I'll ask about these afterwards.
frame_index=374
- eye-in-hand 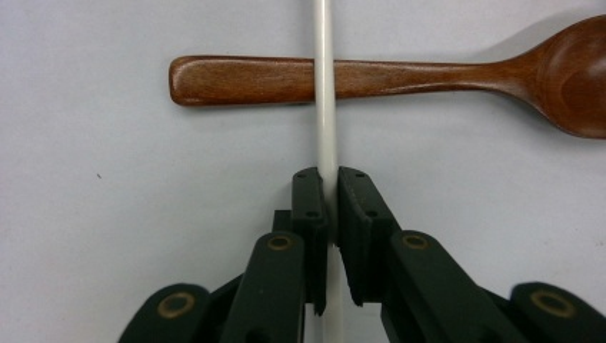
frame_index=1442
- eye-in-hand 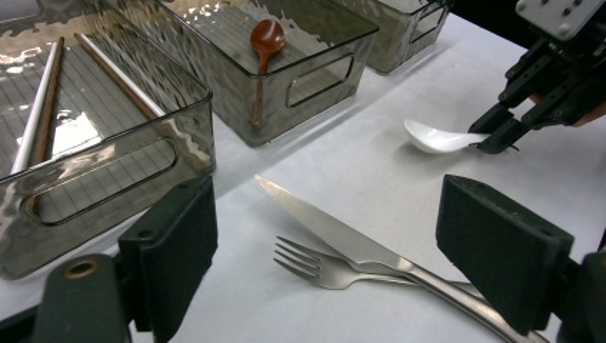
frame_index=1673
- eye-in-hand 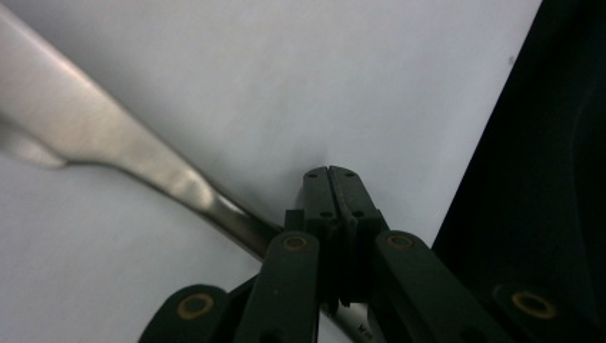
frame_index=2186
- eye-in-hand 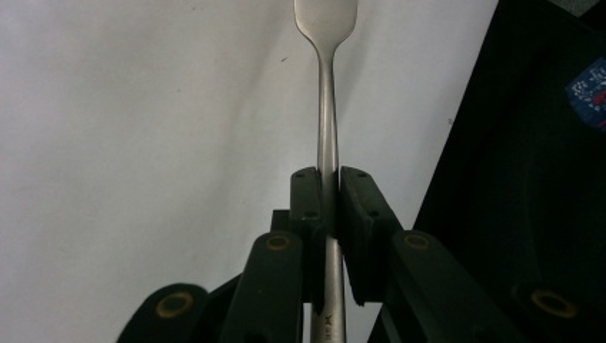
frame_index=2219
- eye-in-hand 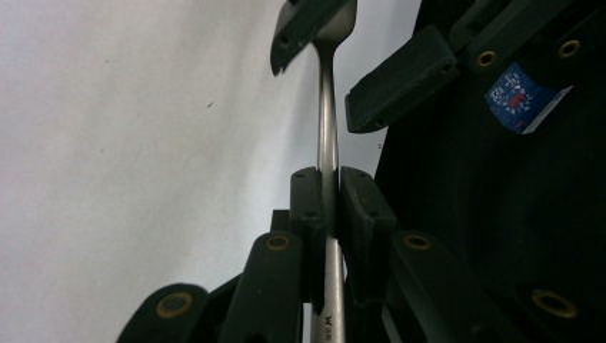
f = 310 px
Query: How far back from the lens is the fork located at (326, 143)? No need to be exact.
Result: 9 cm
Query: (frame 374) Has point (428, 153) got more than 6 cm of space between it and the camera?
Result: yes
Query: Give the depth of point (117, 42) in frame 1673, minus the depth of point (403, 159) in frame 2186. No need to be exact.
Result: -8 cm
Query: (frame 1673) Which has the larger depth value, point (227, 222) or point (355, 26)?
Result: point (355, 26)
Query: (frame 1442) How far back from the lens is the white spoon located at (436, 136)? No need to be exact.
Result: 29 cm
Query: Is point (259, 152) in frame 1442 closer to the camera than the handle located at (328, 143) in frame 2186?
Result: no
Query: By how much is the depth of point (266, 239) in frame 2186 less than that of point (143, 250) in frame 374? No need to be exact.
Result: 4 cm
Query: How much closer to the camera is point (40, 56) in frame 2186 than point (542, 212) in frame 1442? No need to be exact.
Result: 13 cm
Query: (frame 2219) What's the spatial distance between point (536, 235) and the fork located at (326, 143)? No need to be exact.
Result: 19 cm
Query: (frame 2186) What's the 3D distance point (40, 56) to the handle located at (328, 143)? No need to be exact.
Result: 15 cm
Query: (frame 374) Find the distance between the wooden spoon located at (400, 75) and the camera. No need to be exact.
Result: 10 cm
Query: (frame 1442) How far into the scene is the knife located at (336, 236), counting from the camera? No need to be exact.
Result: 23 cm
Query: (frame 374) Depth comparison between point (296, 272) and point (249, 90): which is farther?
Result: point (249, 90)
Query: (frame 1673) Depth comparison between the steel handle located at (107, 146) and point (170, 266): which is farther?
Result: point (170, 266)
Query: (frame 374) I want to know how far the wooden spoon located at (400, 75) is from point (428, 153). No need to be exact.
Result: 3 cm
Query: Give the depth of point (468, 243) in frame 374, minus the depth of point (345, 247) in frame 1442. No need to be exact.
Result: -11 cm
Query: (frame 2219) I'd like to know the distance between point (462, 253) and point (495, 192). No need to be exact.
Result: 5 cm
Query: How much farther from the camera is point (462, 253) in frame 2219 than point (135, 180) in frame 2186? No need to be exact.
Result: 5 cm
